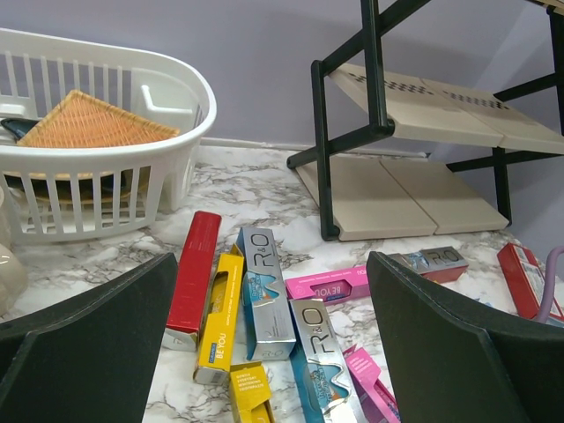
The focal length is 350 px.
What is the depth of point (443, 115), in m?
0.569
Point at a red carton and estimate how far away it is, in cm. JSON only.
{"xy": [187, 315], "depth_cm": 37.4}
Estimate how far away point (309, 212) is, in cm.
65.2
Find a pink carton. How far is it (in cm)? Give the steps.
Position in the image: (336, 286)
Edges: (325, 272), (330, 304)
Span in the image = √((330 − 325)² + (304 − 272)²) = 32 px
Actual span ≈ 4.8 cm
Distance from the camera = focal length × actual span ÷ span in the image = 350 × 4.8 ÷ 32 = 52.5 cm
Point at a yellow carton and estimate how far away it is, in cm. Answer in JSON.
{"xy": [216, 345], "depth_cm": 36.7}
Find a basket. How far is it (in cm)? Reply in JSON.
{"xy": [71, 194], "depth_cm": 41.6}
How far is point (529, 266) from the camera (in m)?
0.650
